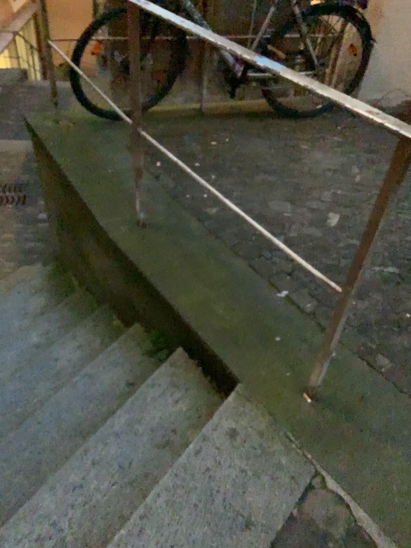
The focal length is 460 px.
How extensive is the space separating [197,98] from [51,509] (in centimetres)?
247

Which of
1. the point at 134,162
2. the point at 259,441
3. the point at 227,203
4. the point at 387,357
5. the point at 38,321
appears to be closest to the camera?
the point at 259,441

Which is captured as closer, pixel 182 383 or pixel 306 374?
pixel 306 374

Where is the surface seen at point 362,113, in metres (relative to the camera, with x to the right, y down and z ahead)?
(0.33, -0.33, 0.97)

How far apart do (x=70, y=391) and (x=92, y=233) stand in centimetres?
89

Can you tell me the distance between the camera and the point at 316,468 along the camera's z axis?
4.24 ft

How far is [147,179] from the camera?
2281mm

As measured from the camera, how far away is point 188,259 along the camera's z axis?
1.94 meters

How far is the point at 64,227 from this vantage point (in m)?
2.94

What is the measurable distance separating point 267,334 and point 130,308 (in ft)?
2.83

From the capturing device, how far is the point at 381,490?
125 centimetres

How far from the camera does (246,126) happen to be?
2.92m

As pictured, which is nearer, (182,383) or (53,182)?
(182,383)

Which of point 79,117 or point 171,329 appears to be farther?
point 79,117

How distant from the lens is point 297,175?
2504mm

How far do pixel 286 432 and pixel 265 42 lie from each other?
220 cm

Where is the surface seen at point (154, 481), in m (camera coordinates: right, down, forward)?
(-0.15, 0.62, 1.35)

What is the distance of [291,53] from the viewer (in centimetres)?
269

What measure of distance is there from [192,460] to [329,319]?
554mm

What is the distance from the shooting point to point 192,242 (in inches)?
79.9

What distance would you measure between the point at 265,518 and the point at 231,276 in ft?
3.04

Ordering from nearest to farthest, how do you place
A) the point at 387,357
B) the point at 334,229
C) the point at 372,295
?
1. the point at 387,357
2. the point at 372,295
3. the point at 334,229

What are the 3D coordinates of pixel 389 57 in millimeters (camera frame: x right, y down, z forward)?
(1178, -1340, 2930)
